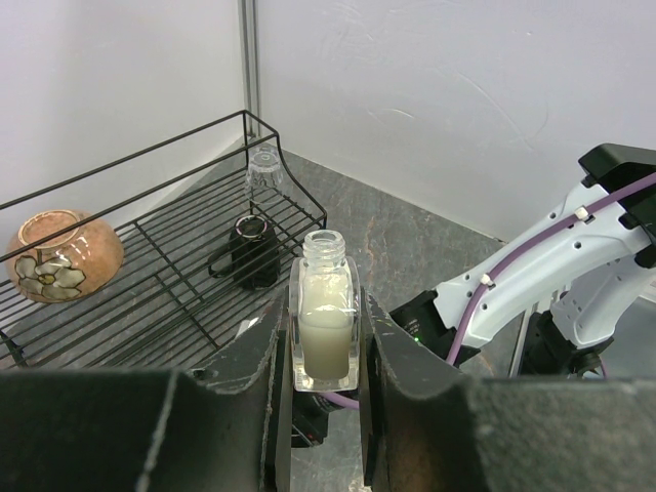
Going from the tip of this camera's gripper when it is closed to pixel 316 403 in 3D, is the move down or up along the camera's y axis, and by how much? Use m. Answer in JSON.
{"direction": "down", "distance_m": 0.153}

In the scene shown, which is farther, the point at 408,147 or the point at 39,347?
the point at 408,147

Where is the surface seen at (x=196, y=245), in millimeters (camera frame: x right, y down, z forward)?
(-257, -4, 748)

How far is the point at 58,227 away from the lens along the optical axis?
487 mm

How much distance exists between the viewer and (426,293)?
1.341ft

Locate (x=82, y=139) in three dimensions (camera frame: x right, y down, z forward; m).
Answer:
(-0.392, -0.168, 0.619)

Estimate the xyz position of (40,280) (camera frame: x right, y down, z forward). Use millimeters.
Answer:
(-343, 38, 463)

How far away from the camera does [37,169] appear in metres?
0.575

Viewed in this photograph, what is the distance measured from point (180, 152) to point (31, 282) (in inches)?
17.37

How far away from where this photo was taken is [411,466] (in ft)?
0.201

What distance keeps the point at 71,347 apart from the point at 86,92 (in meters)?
0.380

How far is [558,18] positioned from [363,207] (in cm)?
46.2

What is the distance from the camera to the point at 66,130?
589 millimetres

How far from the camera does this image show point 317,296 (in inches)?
4.50

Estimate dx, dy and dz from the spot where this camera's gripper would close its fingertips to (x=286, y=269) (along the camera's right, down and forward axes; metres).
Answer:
(-0.085, 0.020, 0.581)

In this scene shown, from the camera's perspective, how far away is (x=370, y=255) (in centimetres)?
77.8

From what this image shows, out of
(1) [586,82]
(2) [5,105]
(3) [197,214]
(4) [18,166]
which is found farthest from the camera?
(3) [197,214]

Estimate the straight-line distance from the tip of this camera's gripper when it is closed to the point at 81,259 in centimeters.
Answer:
44.7

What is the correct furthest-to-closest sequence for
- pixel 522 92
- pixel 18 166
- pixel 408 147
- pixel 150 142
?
pixel 408 147, pixel 150 142, pixel 522 92, pixel 18 166

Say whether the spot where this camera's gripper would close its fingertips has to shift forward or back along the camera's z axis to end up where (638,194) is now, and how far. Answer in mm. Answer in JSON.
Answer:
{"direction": "forward", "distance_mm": 164}

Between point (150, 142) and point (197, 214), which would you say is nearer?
point (150, 142)

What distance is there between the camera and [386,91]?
804mm

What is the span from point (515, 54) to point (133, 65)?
2.050 ft

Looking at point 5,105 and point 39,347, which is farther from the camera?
point 39,347

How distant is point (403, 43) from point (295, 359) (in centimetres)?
74.6

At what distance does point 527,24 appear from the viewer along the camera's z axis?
0.621m

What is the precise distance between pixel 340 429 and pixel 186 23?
28.50 inches
